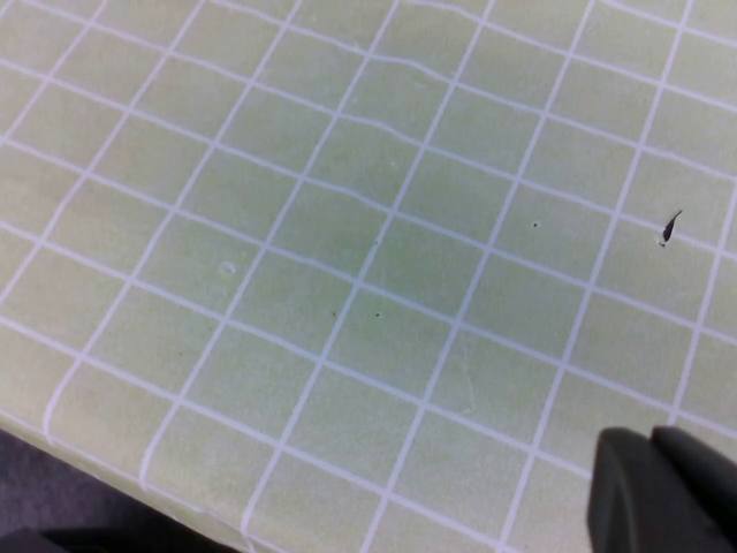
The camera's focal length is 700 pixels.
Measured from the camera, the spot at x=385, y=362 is 31 cm away.
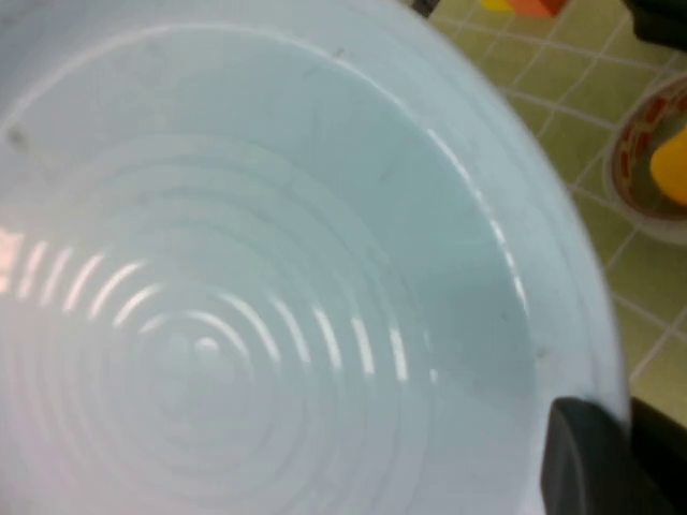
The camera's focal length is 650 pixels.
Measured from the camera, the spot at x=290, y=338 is 15 cm away.
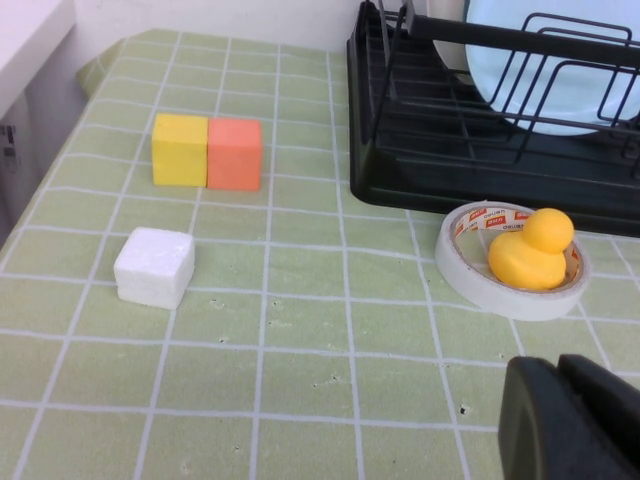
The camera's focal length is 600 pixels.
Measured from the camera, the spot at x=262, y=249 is 38 cm away.
